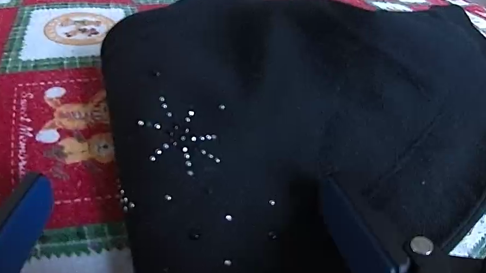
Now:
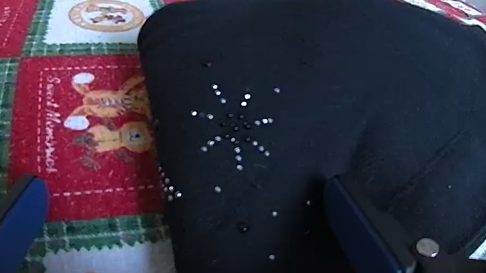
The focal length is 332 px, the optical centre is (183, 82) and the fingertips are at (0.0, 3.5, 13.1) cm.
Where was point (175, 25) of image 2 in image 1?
[130, 36]
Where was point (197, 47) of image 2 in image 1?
[149, 57]
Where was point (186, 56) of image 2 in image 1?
[138, 66]
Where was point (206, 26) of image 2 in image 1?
[160, 35]
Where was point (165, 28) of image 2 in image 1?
[121, 40]
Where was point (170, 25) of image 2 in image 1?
[126, 36]
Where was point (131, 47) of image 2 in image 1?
[103, 59]
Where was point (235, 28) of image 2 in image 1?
[189, 35]
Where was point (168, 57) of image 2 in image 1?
[122, 68]
